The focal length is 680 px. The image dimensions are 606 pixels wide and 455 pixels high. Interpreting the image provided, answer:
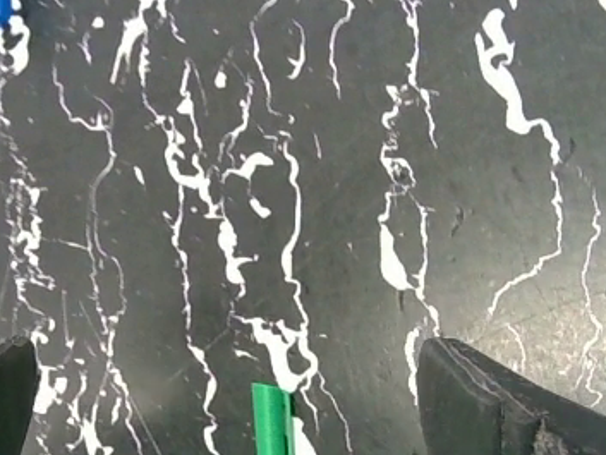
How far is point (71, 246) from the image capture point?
330 millimetres

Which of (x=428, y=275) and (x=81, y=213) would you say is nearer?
(x=428, y=275)

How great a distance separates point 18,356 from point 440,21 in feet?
0.711

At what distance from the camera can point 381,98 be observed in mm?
283

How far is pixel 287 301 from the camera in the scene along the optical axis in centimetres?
27.8

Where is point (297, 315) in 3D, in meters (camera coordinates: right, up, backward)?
(-0.002, -0.036, -0.274)

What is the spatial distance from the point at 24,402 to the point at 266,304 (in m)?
0.153

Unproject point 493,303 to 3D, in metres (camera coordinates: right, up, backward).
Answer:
(0.068, -0.027, -0.246)

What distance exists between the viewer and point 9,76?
37.7 centimetres

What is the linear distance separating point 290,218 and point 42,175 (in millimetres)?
148

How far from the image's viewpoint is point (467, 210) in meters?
0.258

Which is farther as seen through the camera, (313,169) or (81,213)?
(81,213)

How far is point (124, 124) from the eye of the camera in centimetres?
33.5

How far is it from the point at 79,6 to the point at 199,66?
3.72 inches

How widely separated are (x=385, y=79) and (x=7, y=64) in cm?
22.5

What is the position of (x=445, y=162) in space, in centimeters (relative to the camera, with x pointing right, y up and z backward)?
(5.5, 2.5, -26.6)

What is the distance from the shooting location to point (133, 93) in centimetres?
33.8

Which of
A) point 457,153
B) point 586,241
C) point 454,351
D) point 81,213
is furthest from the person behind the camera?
point 81,213

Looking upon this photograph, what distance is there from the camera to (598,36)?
0.255m

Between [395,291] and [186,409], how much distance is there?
0.103 m

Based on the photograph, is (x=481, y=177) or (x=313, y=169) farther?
(x=313, y=169)

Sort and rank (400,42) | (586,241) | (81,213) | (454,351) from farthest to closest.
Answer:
(81,213)
(400,42)
(586,241)
(454,351)

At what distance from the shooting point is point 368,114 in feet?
0.932
